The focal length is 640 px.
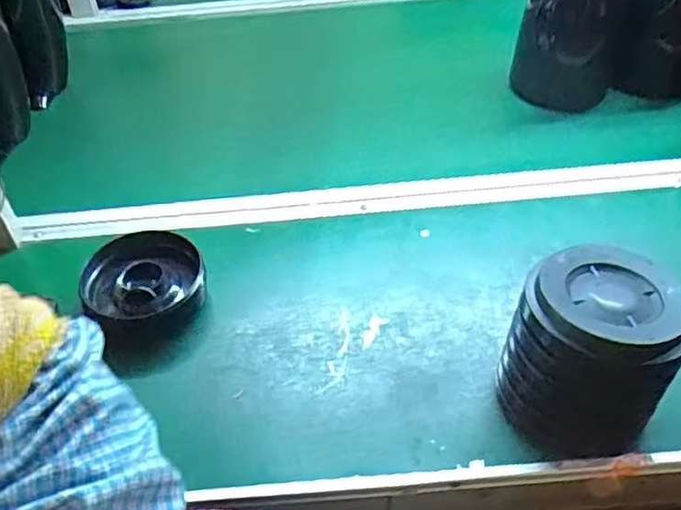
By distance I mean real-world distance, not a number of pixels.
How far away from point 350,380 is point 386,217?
0.745 feet

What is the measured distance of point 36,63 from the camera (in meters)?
0.88

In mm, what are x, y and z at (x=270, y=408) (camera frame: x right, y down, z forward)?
(-63, 138, 567)

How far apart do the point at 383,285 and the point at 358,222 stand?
0.10 metres

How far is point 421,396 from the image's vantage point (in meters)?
0.58

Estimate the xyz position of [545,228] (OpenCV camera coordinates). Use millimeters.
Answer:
(224, -28, 725)

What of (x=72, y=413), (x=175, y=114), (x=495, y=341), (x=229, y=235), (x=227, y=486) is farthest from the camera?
(x=175, y=114)

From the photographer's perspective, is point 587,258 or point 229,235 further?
point 229,235

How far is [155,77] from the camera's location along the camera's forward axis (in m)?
1.15

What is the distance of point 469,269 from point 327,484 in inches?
11.29

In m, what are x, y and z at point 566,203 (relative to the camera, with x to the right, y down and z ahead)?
(0.256, -0.057, 0.755)

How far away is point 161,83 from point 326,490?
0.87 metres

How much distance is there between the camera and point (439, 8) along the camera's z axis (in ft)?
3.59

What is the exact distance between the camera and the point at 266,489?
51.2 cm

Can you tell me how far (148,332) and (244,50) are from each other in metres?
0.67

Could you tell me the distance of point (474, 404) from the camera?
0.57 meters

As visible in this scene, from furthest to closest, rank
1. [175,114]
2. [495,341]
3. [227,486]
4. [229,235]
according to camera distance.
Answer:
[175,114] > [229,235] > [495,341] > [227,486]

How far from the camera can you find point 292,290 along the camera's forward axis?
26.28 inches

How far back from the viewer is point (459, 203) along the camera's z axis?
768 millimetres

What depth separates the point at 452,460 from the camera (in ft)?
1.75

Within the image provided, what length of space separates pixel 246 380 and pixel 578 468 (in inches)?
11.53

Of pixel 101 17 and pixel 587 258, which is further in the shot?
pixel 101 17

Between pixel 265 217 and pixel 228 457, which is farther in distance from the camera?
pixel 265 217
